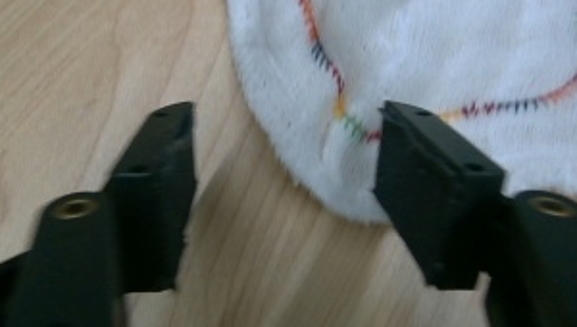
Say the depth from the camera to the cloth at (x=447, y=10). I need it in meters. 0.122 m
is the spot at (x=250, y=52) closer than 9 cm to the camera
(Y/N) N
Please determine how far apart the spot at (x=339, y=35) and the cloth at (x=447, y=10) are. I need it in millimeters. 34 mm
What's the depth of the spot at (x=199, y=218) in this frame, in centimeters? 11.1 cm
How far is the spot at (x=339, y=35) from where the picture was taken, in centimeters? 11.5 cm
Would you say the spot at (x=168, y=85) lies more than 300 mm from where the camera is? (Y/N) N
